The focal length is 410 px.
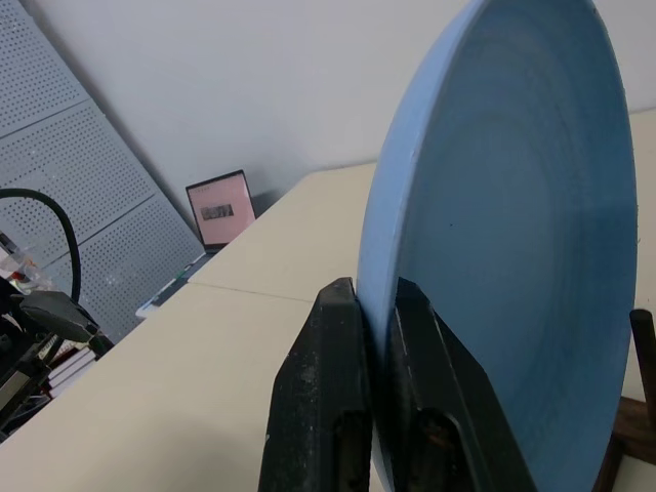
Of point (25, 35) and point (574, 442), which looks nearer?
point (574, 442)

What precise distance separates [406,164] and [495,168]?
0.080 m

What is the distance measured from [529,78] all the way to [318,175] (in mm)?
709

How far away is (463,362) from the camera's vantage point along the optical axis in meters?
0.066

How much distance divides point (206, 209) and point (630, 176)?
3.549 ft

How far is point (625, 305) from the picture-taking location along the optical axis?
18.2cm

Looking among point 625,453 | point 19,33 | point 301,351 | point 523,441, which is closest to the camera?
point 301,351

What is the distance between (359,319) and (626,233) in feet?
0.570

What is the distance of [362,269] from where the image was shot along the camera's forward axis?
0.078 meters

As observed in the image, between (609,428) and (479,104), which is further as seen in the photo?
(609,428)

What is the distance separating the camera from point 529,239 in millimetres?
164

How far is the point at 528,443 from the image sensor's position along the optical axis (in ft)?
0.499

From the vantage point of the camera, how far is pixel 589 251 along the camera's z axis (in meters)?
0.188

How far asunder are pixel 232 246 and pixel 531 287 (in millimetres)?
640

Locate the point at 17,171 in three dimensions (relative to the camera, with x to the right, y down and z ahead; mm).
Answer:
(-857, -210, 1121)

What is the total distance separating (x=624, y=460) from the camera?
0.715ft

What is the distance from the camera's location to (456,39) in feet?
0.250

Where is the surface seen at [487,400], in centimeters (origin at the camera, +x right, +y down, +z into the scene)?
(2.5, 2.4, 6.2)

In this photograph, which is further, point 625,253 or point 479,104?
point 625,253

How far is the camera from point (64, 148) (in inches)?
46.71

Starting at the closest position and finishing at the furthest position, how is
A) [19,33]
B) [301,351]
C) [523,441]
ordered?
[301,351] → [523,441] → [19,33]

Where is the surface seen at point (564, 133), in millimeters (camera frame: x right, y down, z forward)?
(99, -46, 164)

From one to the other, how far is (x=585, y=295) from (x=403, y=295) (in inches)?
6.06
